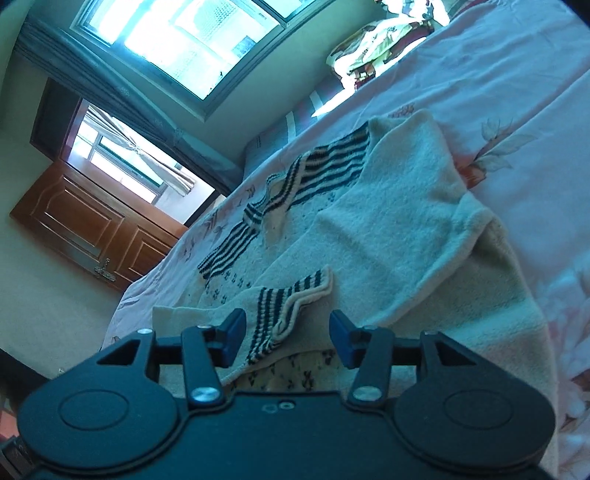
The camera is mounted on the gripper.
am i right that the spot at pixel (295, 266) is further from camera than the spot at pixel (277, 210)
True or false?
false
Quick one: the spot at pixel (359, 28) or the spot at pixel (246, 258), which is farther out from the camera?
Depth comparison of the spot at pixel (246, 258) and the spot at pixel (359, 28): the farther is the spot at pixel (359, 28).
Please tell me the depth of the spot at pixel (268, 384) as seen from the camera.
The distance between the camera and the spot at pixel (268, 384) comes out to 211 millimetres.
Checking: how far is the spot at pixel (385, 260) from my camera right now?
Relative to the camera, the spot at pixel (385, 260) sits at a depth of 197 millimetres.
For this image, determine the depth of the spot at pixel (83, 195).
The distance between the lens and the spot at pixel (83, 195) is 1948 millimetres.
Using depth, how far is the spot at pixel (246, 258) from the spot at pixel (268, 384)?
Measured point to point, the spot at pixel (246, 258) and the spot at pixel (268, 384) are 186 millimetres apart.
